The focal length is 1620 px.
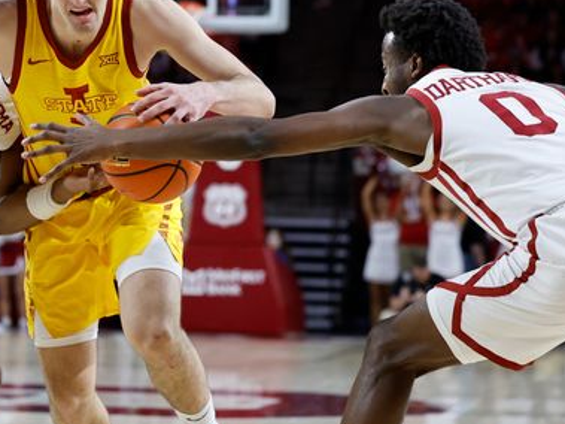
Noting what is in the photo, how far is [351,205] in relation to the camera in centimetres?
1719

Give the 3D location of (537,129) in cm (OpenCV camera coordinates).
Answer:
(65, -21, 418)

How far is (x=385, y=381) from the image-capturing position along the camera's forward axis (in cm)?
417

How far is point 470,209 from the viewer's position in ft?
14.1

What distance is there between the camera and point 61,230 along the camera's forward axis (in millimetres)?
4939

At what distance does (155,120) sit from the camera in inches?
164

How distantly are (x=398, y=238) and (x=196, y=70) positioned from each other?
10.7m

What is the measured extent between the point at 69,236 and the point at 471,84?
55.4 inches

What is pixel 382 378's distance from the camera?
4.16 metres

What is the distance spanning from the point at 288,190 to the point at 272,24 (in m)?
4.56

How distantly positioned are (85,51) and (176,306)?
32.1 inches

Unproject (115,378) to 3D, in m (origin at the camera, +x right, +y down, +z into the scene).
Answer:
(-1.08, 1.07, 10.38)

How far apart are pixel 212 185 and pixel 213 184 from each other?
0.02 m

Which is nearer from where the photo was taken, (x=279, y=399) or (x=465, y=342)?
(x=465, y=342)

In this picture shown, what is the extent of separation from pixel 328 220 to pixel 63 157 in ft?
39.4

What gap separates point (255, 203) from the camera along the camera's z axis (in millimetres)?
14575

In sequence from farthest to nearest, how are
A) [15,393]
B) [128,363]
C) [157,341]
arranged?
[128,363]
[15,393]
[157,341]

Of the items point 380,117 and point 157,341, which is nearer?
point 380,117

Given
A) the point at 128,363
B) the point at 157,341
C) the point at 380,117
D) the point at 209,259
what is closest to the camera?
the point at 380,117

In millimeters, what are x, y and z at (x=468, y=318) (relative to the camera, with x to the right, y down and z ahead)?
(462, 265, 4067)

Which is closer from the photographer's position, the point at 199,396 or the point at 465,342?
the point at 465,342

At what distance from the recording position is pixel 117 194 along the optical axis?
194 inches

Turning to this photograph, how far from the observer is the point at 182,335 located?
4.89 metres
